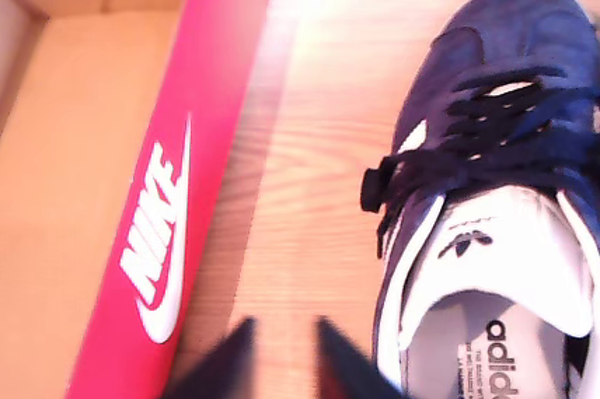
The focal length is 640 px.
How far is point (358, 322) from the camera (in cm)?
31.6
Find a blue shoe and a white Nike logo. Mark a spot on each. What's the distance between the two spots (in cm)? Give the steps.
Blue shoe: at (498, 331), depth ≈ 28.5 cm
White Nike logo: at (143, 255), depth ≈ 30.3 cm
Offset across the image ≈ 16.5 cm
Depth offset = 30.3 - 28.5 = 1.8 cm
Straight-line distance = √(offset across the image² + depth offset²) = √(16.5² + 1.8²) = 16.6 cm
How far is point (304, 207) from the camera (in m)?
0.353
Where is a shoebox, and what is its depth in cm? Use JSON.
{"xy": [34, 86], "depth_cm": 47.5}
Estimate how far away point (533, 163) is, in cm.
23.0
